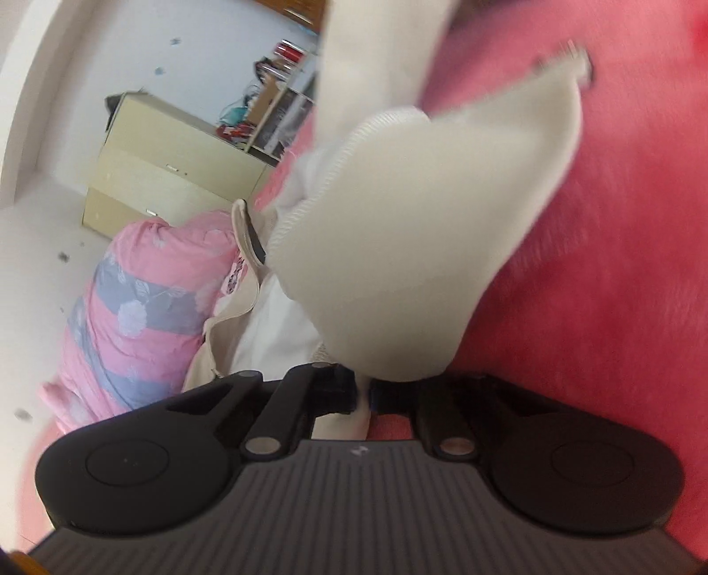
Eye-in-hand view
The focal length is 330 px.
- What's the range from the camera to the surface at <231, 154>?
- 2031 mm
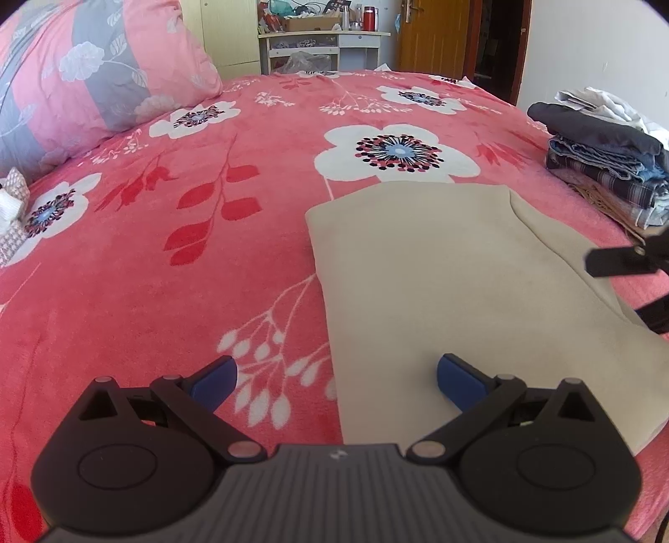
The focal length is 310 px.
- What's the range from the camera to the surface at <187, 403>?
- 78 mm
